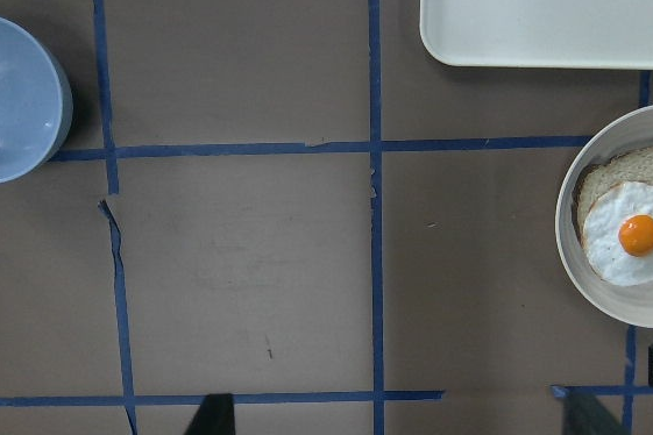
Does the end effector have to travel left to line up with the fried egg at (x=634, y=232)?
no
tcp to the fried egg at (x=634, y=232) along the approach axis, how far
0.308 meters
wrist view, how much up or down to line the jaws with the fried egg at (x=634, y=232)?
up: 0.007 meters
